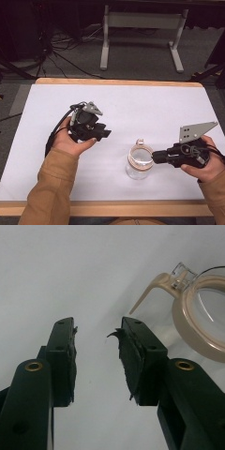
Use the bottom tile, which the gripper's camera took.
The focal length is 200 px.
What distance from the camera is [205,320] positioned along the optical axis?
7.14 inches

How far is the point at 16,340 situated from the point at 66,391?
0.554 ft

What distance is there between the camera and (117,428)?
0.210 meters

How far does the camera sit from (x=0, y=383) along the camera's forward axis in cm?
19.9

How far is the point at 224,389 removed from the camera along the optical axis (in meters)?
0.259

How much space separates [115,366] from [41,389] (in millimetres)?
180

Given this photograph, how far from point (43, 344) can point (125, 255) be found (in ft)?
0.633

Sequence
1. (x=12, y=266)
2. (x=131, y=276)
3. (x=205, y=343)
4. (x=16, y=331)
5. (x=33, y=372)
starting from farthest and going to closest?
(x=131, y=276), (x=12, y=266), (x=16, y=331), (x=205, y=343), (x=33, y=372)

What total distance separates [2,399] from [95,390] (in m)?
0.162

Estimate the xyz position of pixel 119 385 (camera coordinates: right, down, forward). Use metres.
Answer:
(0.007, 0.054, 0.230)

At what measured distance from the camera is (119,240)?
13.20 inches

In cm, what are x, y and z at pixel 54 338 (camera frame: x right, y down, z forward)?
(-2.6, 0.1, 8.8)

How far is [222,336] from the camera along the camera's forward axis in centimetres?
17.6

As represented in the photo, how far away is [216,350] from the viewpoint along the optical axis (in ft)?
0.551

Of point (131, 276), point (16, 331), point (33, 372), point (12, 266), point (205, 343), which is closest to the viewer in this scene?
point (33, 372)

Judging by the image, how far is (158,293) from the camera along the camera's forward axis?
30.3 centimetres

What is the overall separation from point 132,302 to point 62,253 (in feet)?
0.421

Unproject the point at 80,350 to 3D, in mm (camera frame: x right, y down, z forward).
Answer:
(-39, 15, 237)

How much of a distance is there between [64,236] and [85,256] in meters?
0.052

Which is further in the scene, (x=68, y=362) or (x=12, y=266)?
(x=12, y=266)

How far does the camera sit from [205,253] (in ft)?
1.199

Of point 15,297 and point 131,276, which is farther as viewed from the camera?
point 131,276
